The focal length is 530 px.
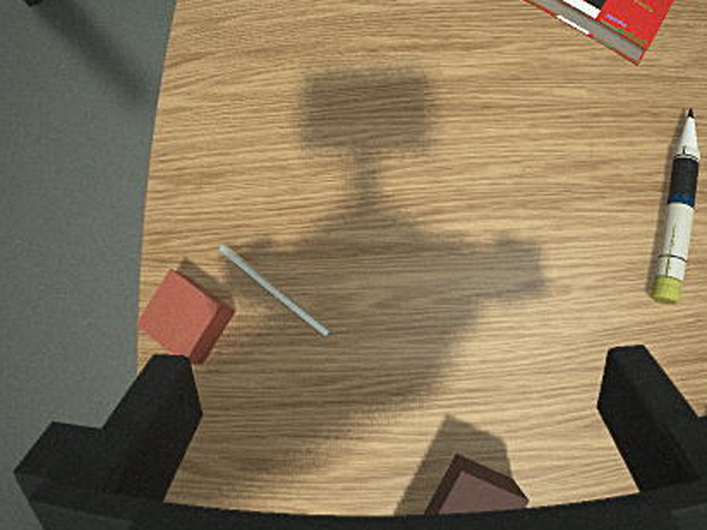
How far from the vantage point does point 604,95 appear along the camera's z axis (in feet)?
0.80

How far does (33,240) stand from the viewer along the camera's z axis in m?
1.30

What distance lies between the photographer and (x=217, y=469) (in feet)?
0.77

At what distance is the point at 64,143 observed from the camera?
1.35 m

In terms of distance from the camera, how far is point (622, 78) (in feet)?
0.80

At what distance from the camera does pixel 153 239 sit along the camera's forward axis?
0.859 feet

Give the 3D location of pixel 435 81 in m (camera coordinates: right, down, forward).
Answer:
(0.041, -0.093, 0.257)

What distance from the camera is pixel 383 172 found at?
0.25m

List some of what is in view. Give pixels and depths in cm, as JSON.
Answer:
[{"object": "block", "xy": [186, 318], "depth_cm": 22.9}, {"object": "marker", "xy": [678, 218], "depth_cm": 21.3}]

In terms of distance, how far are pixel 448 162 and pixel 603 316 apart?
103 mm

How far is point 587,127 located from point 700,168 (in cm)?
6.5

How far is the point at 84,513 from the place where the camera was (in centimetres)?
7.1

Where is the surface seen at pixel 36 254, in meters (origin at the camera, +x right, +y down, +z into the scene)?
(-0.873, -0.016, 1.292)
